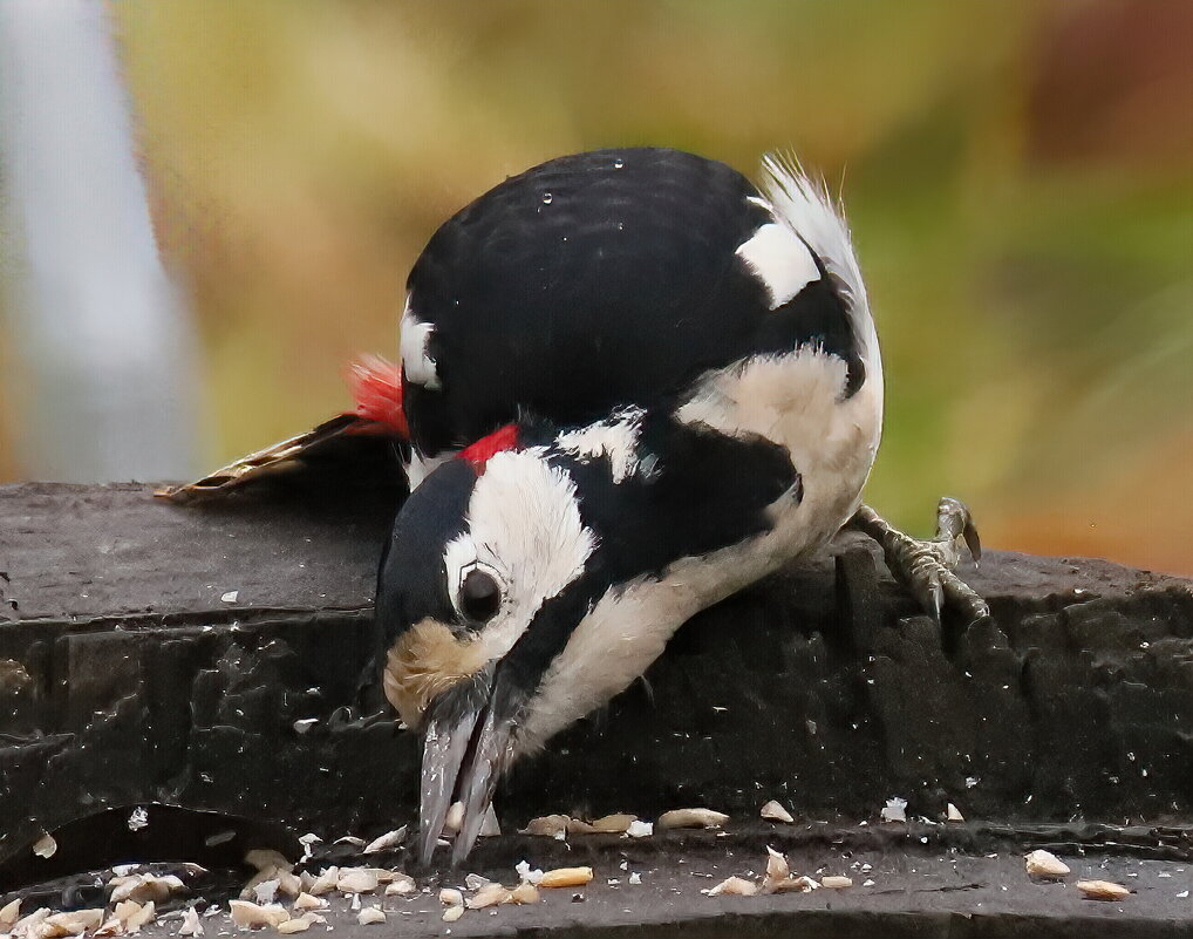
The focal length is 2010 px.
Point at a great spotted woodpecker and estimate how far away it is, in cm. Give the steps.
Position in the image: (611, 441)
Endpoints: (425, 858), (796, 172)
Apparent size = √((796 - 425)² + (858 - 172)²) = 780 px
Actual size ≈ 12.0 cm
Distance from the camera = focal length × actual size / apparent size = 2010 × 12.0 / 780 = 30.9 cm
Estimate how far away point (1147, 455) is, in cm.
44.9
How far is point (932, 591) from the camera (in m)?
0.337
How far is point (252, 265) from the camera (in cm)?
44.6
